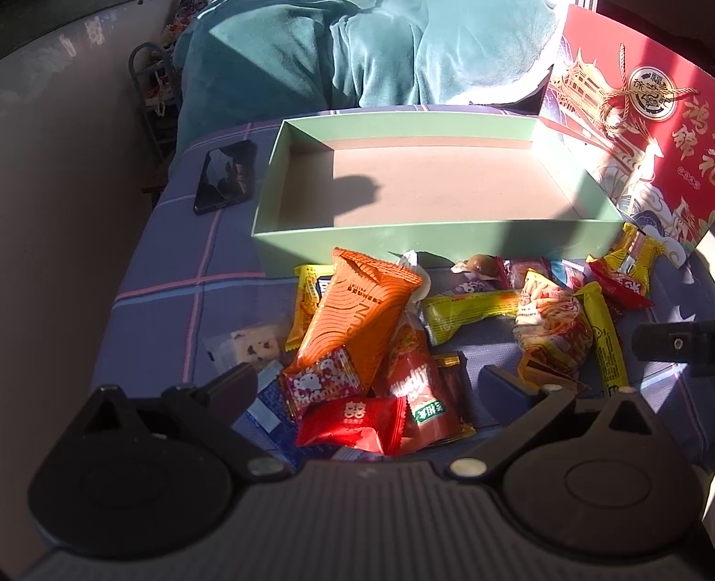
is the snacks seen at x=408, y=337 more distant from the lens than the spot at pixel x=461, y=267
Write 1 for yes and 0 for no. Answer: 0
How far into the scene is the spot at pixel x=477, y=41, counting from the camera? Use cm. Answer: Approx. 45.6 cm.
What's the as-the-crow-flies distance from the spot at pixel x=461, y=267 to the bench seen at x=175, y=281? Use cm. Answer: Approx. 29.0 cm.
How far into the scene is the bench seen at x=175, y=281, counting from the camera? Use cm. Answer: Approx. 33.1 cm.
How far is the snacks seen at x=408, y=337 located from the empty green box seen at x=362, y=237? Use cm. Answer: Approx. 9.2 cm.
